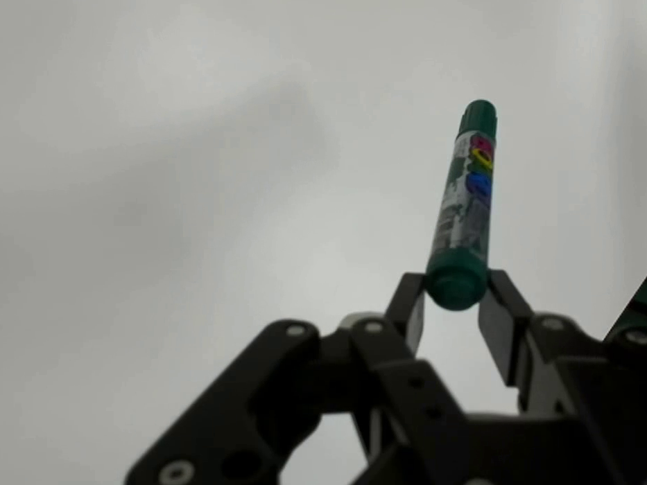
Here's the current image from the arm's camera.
What's the z-distance of the spot at (315, 112) from the camera? (in centimeters)
30.4cm.
The spot at (428, 52) further away than the marker at (465, 201)?
Yes.
What's the z-distance of the spot at (485, 43) from the camera? (in centimeters)
36.4cm.
i need the depth for the spot at (460, 297)
(in centimeters)
15.1cm.
Give the depth of the spot at (108, 453) relative to the camera. (in centimeters)
29.5cm.
